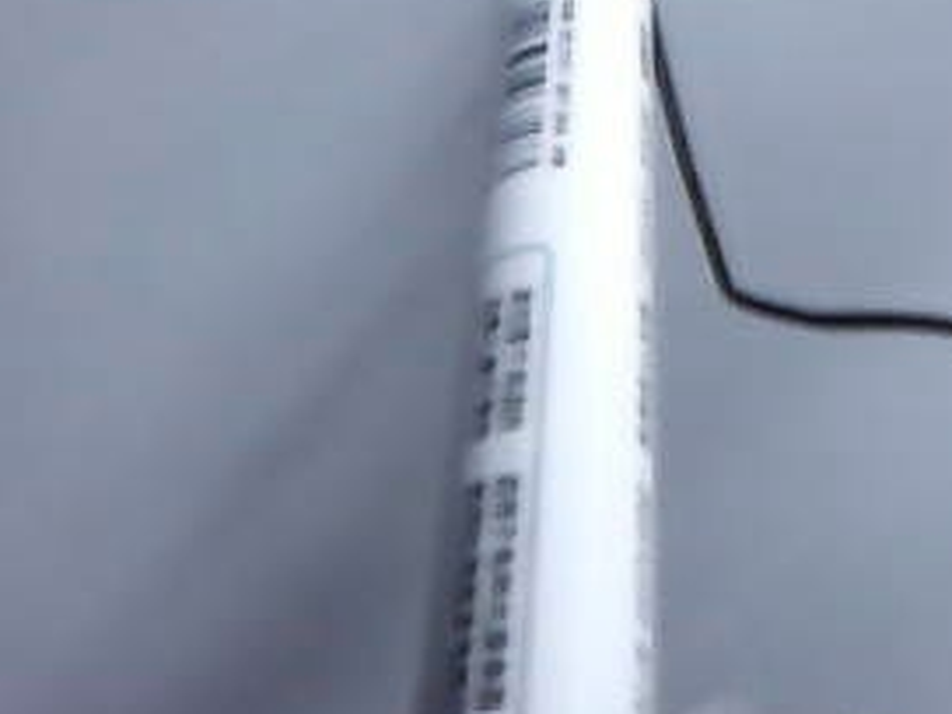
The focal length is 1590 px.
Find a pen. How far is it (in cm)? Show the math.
Pixel: (537, 414)
Edges: (469, 445), (653, 467)
Apparent span = sqrt((653 - 469)^2 + (467 - 445)^2) = 185 px
Real span ≈ 1.3 cm
Depth = focal length * real span / apparent span = 1590 * 1.3 / 185 = 11.2 cm
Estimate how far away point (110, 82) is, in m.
0.191
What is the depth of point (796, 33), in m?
0.169
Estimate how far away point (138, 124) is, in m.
0.192
